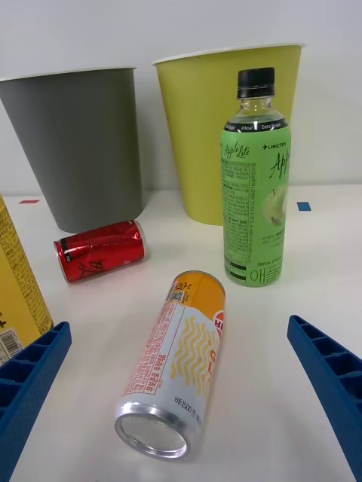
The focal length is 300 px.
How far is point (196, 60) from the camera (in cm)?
33.9
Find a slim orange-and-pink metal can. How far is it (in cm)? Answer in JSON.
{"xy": [178, 361], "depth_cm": 18.8}
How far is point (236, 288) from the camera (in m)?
0.321
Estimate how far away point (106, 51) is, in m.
0.509
